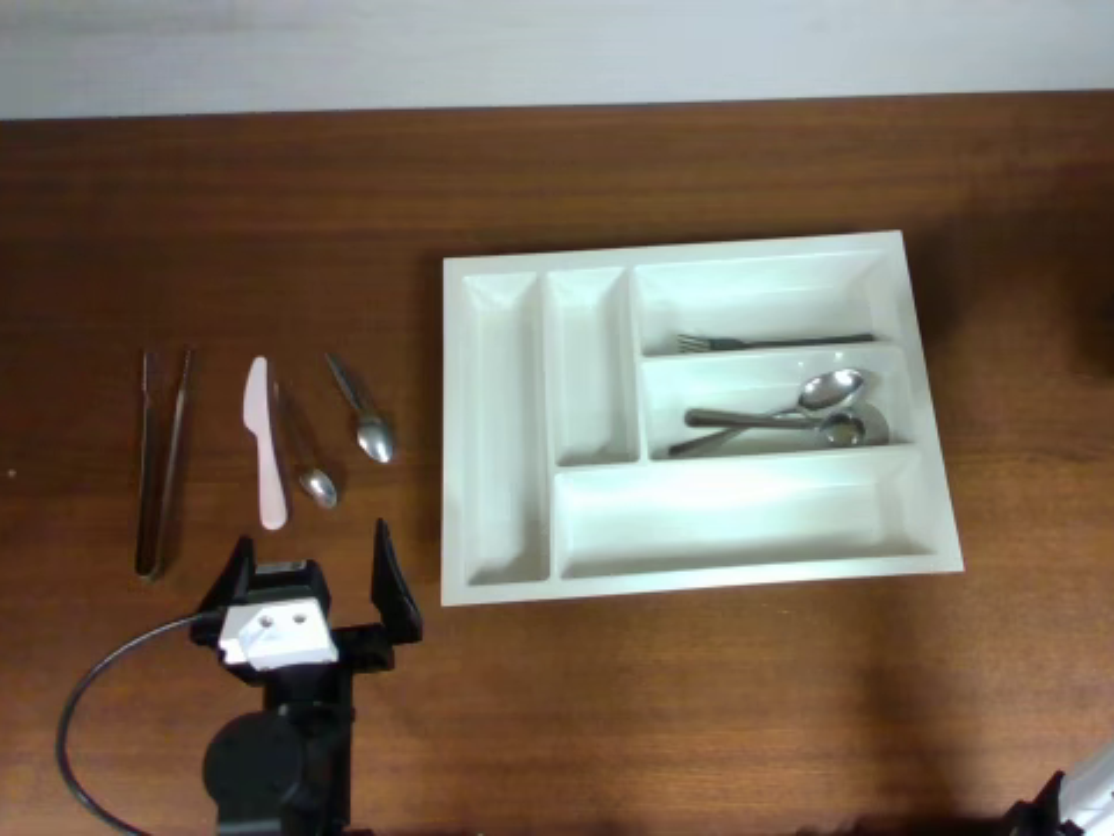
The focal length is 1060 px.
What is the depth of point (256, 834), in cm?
58.1
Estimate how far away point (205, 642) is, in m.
0.715
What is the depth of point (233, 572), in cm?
73.7
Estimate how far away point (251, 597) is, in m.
0.766
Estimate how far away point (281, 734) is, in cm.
60.2
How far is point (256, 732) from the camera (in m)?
0.603
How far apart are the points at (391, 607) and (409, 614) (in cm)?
1.4
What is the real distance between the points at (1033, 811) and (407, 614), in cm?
44.3
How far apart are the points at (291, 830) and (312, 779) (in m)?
0.029
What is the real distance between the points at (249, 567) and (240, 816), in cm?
22.5
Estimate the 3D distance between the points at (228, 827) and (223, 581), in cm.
19.9
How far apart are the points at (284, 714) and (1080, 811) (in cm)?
49.1
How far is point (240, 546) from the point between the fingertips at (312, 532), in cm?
5.0
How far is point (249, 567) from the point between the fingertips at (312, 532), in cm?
5.1
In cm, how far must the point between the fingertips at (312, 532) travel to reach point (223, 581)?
6.9
